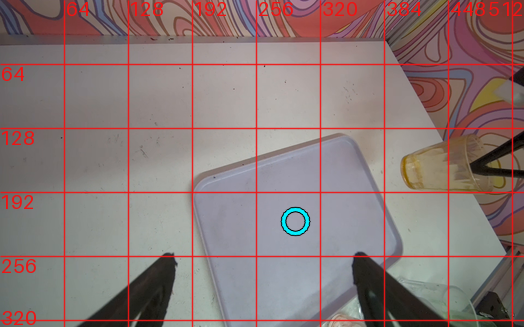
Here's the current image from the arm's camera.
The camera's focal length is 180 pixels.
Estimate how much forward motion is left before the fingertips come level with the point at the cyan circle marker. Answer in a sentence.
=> Depth-wise, along the approach, the point at the cyan circle marker lies in front of the fingers by 194 millimetres.
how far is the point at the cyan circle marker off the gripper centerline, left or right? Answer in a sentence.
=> Measured sideways from the fingers, the position of the point at the cyan circle marker is 63 millimetres right.
